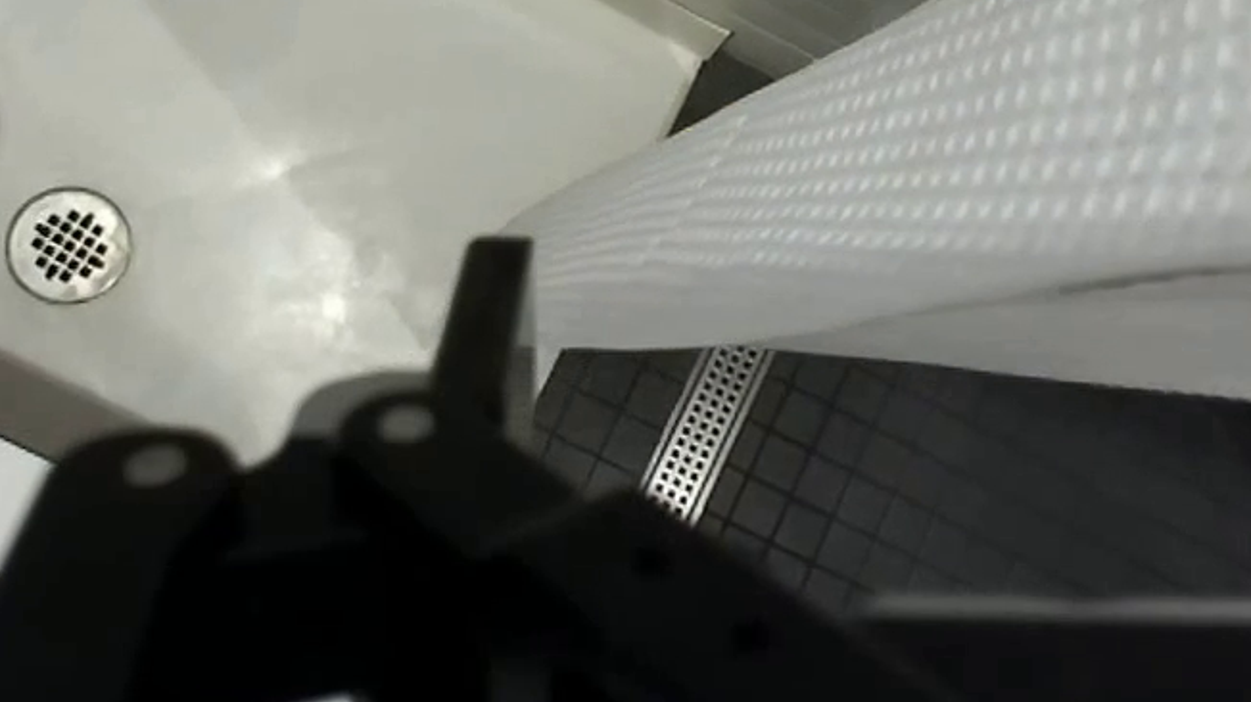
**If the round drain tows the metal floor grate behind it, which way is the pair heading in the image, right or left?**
left

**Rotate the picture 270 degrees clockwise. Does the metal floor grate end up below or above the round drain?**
above

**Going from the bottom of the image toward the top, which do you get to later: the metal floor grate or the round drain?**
the round drain

